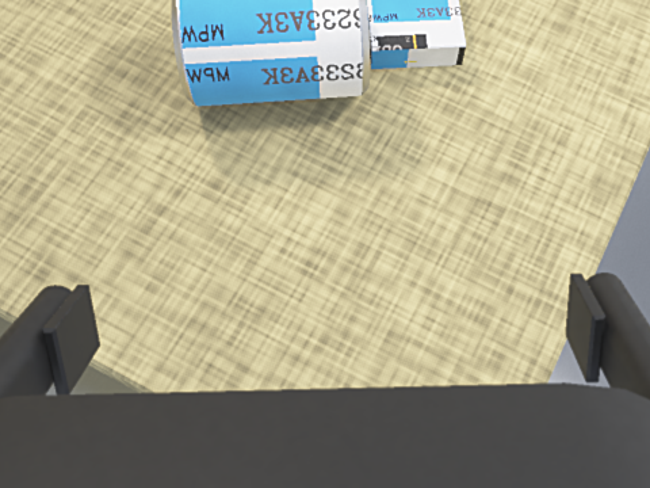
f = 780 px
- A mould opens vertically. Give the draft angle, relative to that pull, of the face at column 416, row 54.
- Around 2°
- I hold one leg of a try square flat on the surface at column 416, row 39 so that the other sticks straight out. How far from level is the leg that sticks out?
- Around 89°
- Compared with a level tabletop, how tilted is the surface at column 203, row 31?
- Around 29°
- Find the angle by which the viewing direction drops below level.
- Around 66°
